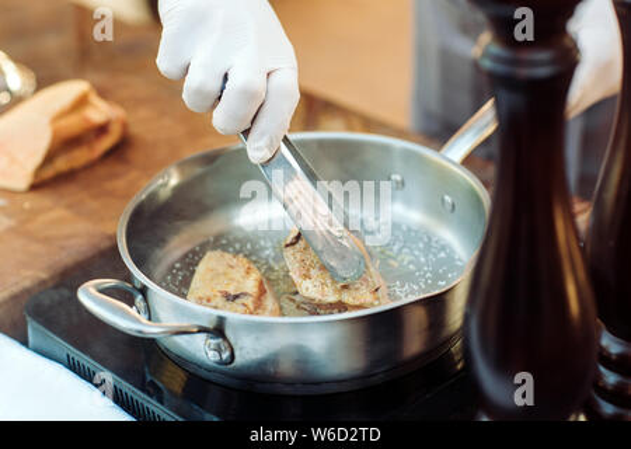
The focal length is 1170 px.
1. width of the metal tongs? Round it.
Around 3 cm across.
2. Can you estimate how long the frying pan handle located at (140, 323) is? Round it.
Maybe 11 cm.
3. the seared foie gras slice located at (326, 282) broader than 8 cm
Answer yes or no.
No.
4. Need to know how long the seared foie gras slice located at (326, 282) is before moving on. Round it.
I'd put the seared foie gras slice located at (326, 282) at 9 cm.
